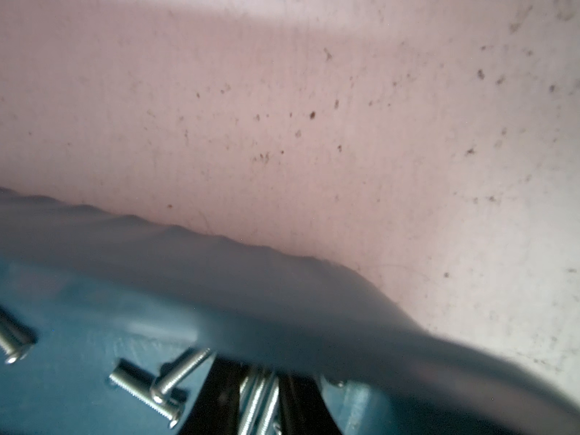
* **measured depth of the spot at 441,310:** 101 mm
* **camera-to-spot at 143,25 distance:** 78 mm
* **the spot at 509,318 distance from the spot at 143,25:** 168 mm
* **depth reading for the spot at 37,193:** 84 mm
